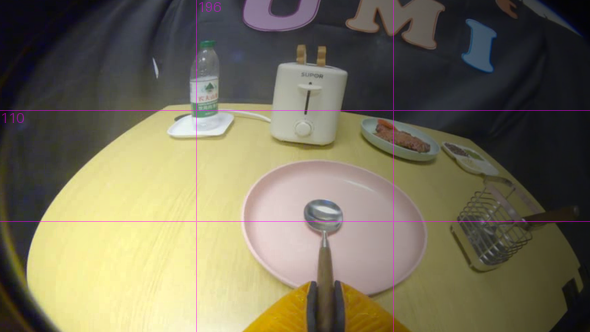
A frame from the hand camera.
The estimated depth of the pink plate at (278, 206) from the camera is 0.27m.
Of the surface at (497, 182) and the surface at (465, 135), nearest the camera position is the surface at (497, 182).
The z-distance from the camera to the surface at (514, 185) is 0.20m.
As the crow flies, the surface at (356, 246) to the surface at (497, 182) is 0.23m.
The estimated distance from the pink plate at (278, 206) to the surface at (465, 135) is 0.93m.
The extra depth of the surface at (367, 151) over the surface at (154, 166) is 0.12m.
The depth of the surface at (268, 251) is 0.20m.
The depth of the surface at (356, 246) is 0.22m.
